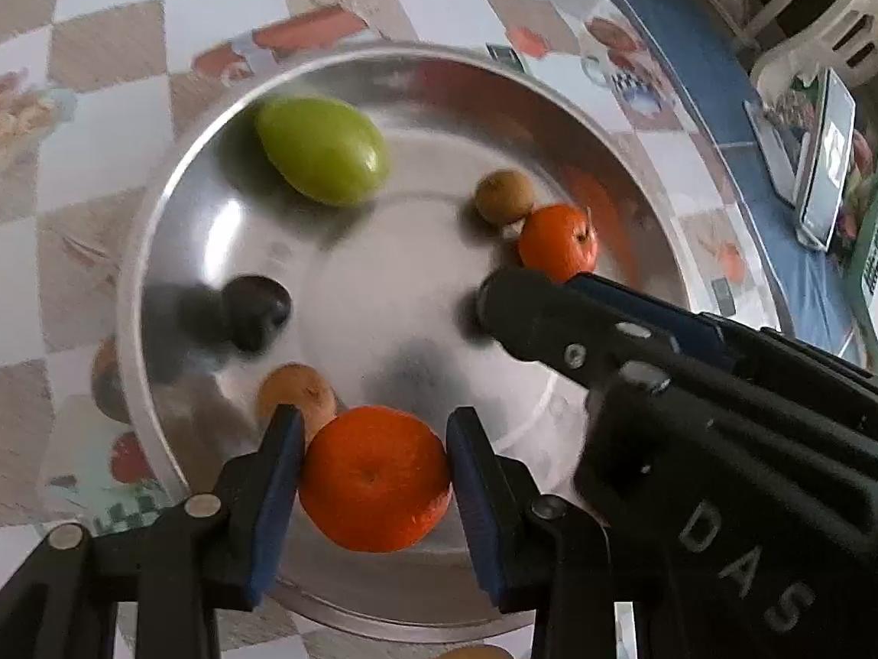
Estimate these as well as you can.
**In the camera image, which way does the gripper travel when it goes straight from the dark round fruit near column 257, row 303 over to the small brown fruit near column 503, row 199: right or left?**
Right

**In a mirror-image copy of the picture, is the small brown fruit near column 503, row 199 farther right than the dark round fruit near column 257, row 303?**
No

